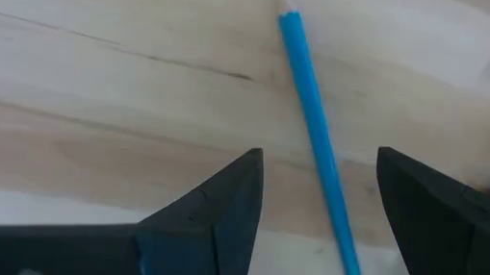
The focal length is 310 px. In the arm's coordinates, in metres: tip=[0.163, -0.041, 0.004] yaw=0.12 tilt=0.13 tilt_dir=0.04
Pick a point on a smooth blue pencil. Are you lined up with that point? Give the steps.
Smooth blue pencil: pixel (291, 22)
Where the gripper would land: (311, 134)
Error right in the image ≈ -0.008 m
Error up in the image ≈ 0.044 m
Image right, in the arm's axes = (cos(yaw), sin(yaw)) = (cos(0.12), sin(0.12)) = (0.993, 0.120)
Image up, in the arm's axes = (-sin(yaw), cos(yaw)) = (-0.120, 0.993)
Move = error right · image right + error up · image up = -0.008 · (0.993, 0.120) + 0.044 · (-0.120, 0.993) = (-0.013, 0.043) m
New position = tip + move = (0.163, -0.041) + (-0.013, 0.043) = (0.150, 0.002) m
Distance to move = √((-0.013)² + 0.043²) = 0.045 m
Lined up (within 0.02 m)? 0.045 ≥ 0.02, so no
